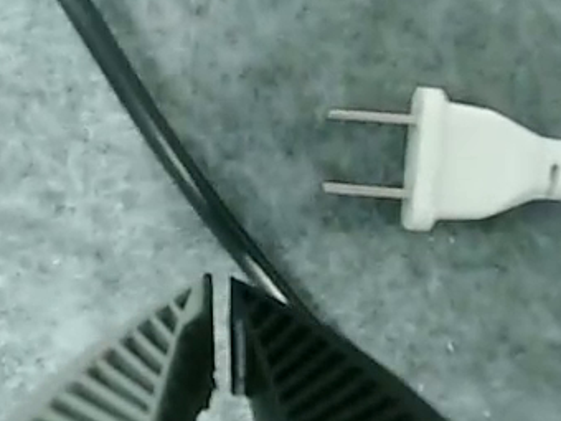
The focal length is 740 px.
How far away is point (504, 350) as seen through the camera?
141mm

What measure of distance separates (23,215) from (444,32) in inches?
3.35

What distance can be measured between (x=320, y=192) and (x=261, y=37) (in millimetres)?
30

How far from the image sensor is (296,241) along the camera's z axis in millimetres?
140

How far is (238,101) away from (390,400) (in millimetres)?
64

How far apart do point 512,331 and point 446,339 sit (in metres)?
0.01

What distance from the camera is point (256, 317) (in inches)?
4.51

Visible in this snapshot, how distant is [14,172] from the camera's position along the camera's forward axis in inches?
5.54

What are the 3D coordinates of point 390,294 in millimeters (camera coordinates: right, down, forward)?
(21, 16, 141)

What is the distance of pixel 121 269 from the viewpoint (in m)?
0.14

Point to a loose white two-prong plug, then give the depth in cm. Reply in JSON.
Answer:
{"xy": [480, 160], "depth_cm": 12.4}

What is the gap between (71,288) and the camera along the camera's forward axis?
0.474 feet

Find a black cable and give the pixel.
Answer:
[142,114]

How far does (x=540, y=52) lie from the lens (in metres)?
0.13

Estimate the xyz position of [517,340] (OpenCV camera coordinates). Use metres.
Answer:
(0.045, 0.025, 0.141)

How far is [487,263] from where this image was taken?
5.45 inches
